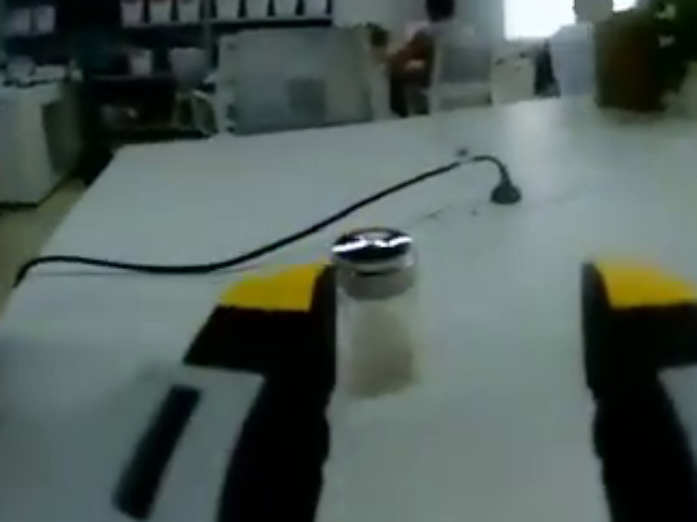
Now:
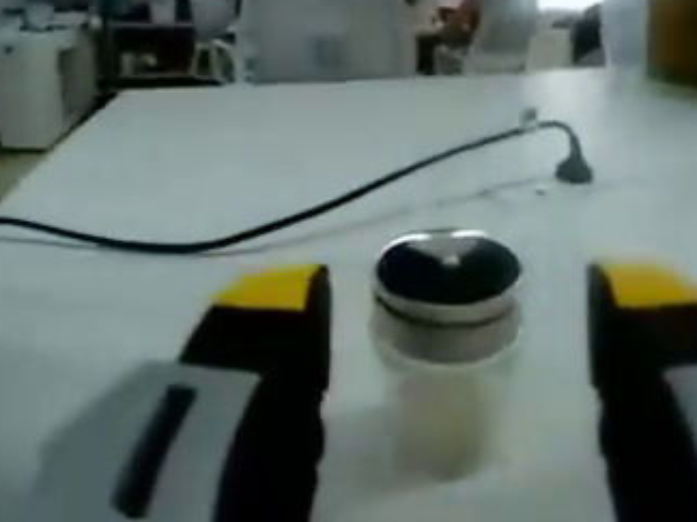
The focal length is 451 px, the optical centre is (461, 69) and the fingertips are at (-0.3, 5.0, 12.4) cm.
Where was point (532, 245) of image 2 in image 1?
[490, 255]
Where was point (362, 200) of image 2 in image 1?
[338, 224]
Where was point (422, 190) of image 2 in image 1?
[388, 212]
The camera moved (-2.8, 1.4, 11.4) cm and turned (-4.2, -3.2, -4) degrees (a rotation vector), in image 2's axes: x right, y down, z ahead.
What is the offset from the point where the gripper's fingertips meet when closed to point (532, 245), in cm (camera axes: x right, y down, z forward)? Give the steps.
In image 1: (490, 255)
Lens distortion: too large to triangulate
Depth ≈ 28.8 cm
Right of the camera ≈ 4.9 cm
Down from the camera ≈ 12.1 cm
From the fingertips = (right, down, depth) − fingertips = (4.9, 12.1, 28.8) − (-0.3, 5.0, 12.4) = (5.2, 7.1, 16.4) cm
Between the fingers? no
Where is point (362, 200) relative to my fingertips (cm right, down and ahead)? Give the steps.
In image 1: (338, 224)
Lens distortion: too large to triangulate
Depth ≈ 35.2 cm
Right of the camera ≈ -8.1 cm
Down from the camera ≈ 10.8 cm
From the fingertips = (right, down, depth) − fingertips = (-8.1, 10.8, 35.2) − (-0.3, 5.0, 12.4) = (-7.8, 5.8, 22.8) cm
Between the fingers? no
